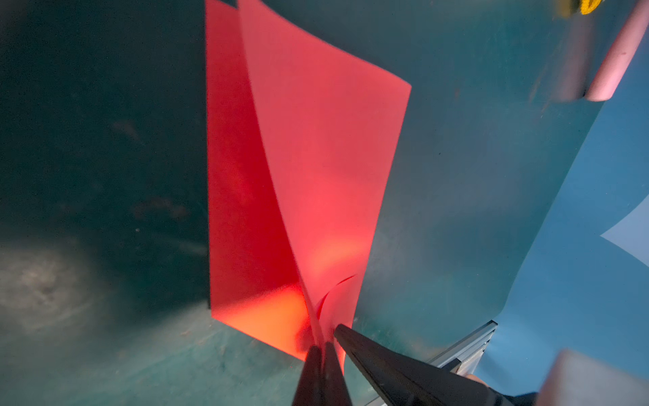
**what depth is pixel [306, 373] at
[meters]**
0.075 meters.

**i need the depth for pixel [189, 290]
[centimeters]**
9.3 centimeters.

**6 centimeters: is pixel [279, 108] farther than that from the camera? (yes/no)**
Yes.

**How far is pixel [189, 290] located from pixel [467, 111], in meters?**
0.200 meters.

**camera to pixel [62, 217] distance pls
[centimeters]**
6.5 centimeters.

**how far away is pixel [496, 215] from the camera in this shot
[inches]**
10.9 inches.

